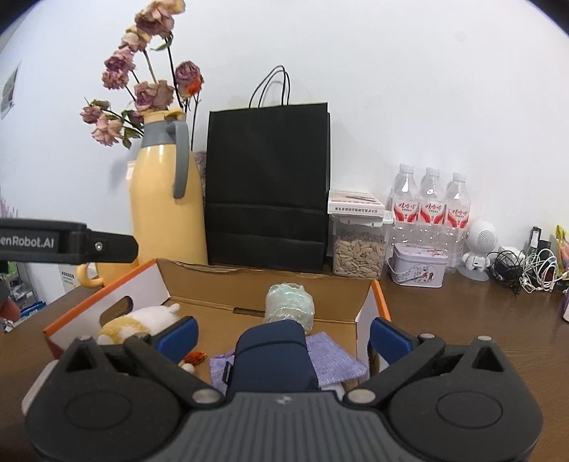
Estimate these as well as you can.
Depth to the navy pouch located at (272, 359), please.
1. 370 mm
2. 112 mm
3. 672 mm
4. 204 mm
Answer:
4. 204 mm
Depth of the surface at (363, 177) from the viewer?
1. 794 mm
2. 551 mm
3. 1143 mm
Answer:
2. 551 mm
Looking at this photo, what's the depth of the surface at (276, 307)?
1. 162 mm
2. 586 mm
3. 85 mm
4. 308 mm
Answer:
4. 308 mm
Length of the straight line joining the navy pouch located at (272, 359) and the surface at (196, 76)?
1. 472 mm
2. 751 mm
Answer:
1. 472 mm
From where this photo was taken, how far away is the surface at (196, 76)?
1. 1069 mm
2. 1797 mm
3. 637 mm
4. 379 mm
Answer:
4. 379 mm
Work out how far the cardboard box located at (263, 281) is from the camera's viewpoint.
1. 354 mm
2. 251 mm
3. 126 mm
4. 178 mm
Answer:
1. 354 mm
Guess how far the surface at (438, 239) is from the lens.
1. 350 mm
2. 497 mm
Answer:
2. 497 mm
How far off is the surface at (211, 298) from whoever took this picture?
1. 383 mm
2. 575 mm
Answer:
1. 383 mm
